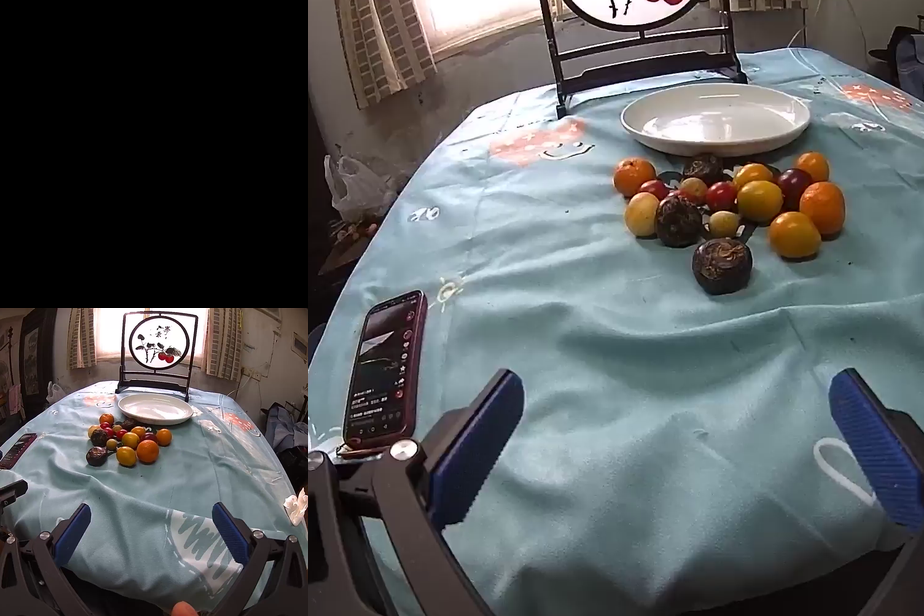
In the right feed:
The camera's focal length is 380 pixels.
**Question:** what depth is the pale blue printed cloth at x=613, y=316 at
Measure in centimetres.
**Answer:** 26.8 cm

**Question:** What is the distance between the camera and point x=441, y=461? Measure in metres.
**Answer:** 0.075 m

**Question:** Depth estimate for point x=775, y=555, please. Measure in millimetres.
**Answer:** 138 mm

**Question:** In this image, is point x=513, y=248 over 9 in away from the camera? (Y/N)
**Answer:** Y

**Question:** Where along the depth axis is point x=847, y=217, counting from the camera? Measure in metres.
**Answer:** 0.291 m

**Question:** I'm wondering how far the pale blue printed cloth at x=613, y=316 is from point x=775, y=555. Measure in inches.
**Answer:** 7.3 in

